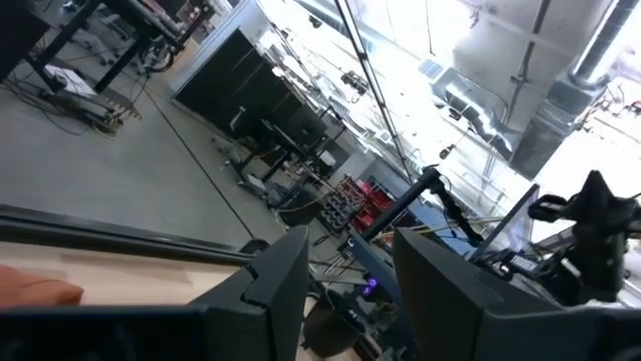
gripper advance needed to reach the orange cloth located at column 27, row 290 (meters) = 0.104
the orange cloth located at column 27, row 290 horizontal offset from tool tip (meters; positive means left) = +0.235
Image-frame vertical shift to point the gripper at the orange cloth located at column 27, row 290 = down
